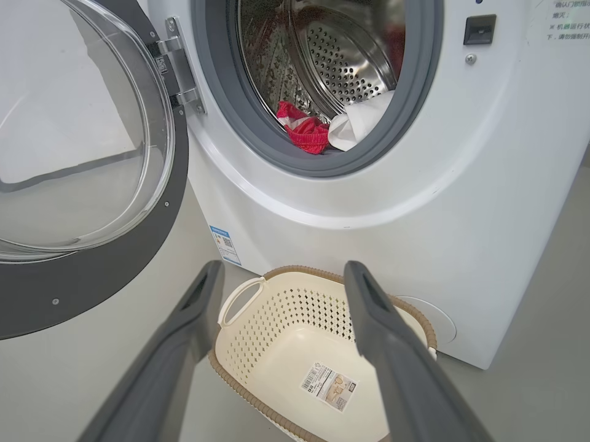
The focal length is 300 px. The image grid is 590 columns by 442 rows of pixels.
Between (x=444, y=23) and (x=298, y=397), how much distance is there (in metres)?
0.541

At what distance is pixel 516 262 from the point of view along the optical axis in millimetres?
344

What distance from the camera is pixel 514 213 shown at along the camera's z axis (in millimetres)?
319

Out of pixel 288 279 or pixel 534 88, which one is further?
pixel 288 279

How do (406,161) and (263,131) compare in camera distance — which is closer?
(406,161)

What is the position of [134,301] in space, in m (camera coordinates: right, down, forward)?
(-0.429, 0.215, 0.757)

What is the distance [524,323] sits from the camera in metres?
0.551

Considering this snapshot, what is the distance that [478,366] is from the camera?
1.544 feet

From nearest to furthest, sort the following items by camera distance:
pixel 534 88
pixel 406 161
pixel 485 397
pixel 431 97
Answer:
pixel 534 88 < pixel 431 97 < pixel 406 161 < pixel 485 397

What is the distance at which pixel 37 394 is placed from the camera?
22.23 inches

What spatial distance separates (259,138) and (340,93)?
0.379 metres

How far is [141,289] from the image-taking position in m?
0.792

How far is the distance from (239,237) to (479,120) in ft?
1.619

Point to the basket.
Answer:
(249, 393)

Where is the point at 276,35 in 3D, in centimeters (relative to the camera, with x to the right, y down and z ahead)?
(-4.6, -43.7, 73.7)

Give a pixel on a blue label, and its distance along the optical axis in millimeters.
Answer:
(223, 242), 736 millimeters

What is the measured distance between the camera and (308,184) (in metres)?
0.489

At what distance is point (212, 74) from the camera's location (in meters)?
0.478

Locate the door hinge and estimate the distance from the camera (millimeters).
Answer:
(176, 68), 487 millimeters

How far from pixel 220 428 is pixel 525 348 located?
0.538 metres
